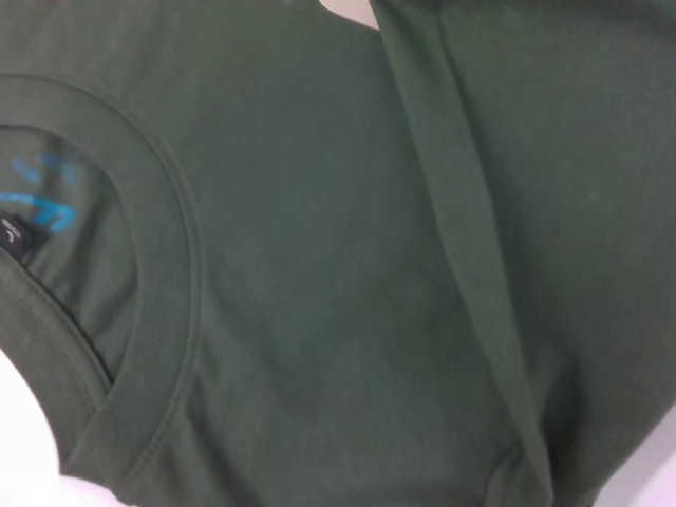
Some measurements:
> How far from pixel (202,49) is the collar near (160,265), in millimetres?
About 85 mm.
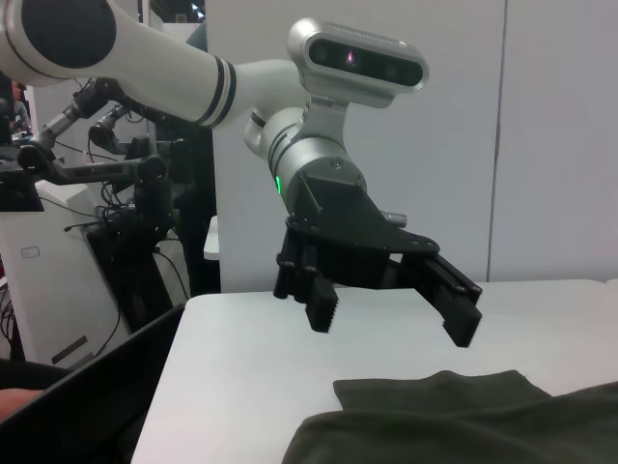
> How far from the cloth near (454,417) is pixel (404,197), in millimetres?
About 411 mm.
